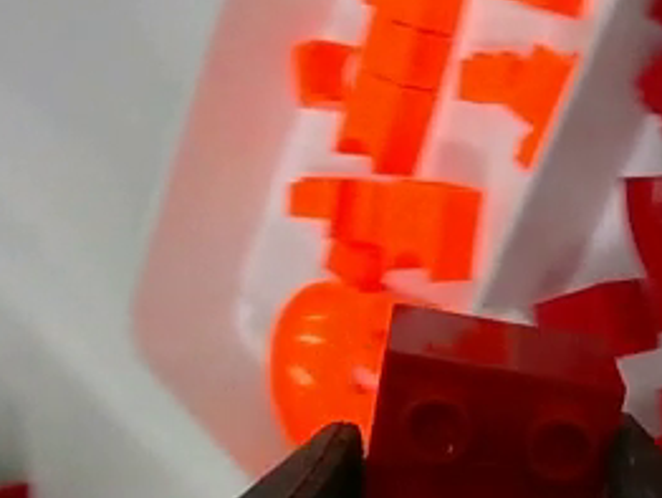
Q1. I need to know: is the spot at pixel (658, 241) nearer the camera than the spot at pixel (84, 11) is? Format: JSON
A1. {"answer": true}

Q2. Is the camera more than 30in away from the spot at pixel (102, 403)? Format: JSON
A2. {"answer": false}

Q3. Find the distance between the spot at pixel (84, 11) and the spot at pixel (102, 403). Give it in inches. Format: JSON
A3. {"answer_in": 5.4}

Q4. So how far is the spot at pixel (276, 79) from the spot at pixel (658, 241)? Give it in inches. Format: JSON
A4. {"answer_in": 4.9}

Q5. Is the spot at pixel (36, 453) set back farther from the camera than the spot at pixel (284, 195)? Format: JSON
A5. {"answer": true}

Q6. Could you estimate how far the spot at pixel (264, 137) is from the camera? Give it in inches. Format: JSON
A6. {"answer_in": 11.2}

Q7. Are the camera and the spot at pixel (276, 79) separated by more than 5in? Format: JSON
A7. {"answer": true}

